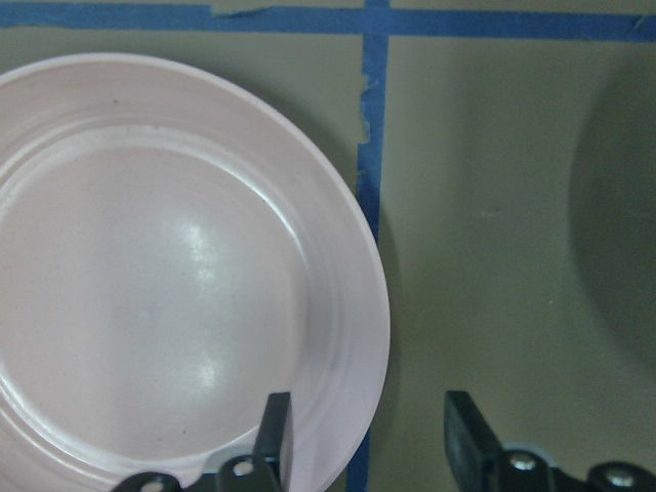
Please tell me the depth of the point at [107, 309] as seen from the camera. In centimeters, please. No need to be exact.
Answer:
Approx. 21 cm.
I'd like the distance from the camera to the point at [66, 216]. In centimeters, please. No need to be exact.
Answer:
Approx. 20 cm.
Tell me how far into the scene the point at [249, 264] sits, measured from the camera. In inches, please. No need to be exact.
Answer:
Approx. 8 in.
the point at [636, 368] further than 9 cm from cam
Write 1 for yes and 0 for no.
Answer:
1
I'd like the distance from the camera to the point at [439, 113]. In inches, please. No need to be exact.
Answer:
Approx. 7 in.
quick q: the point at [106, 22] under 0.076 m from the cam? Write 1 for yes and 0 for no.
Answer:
0
